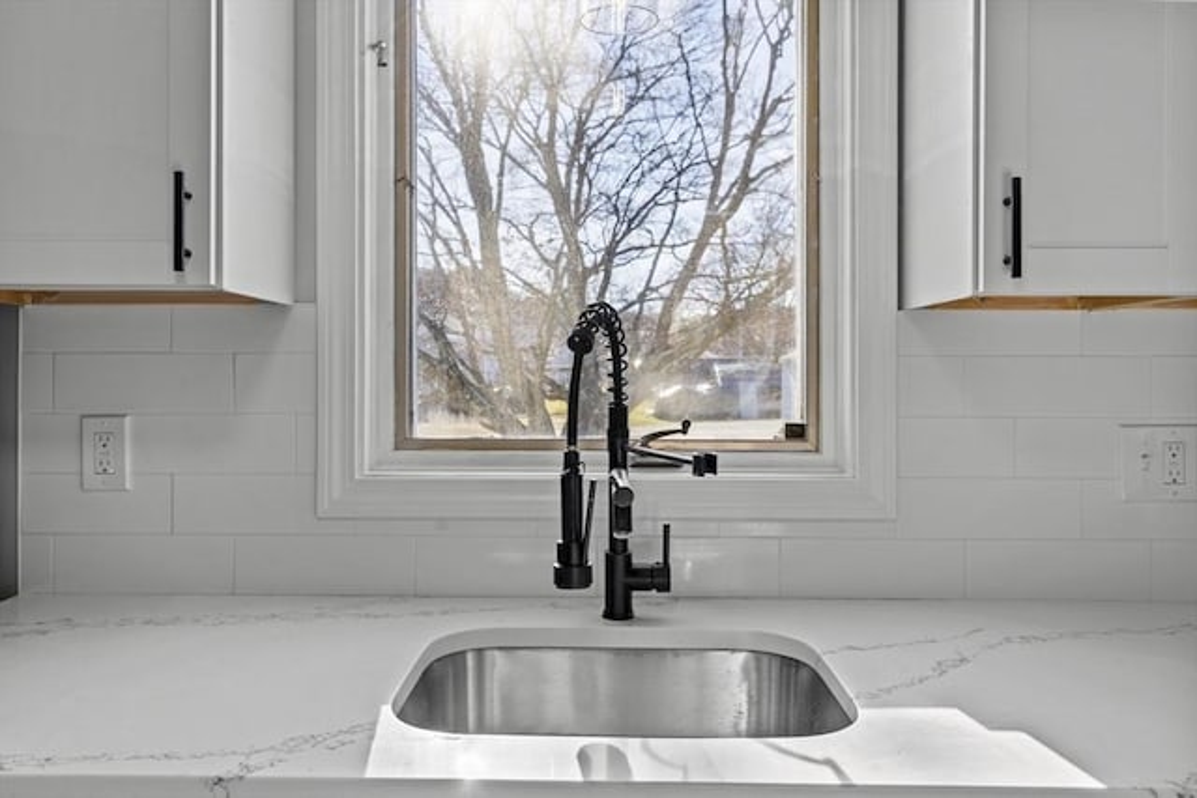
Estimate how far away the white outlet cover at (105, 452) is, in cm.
163.9
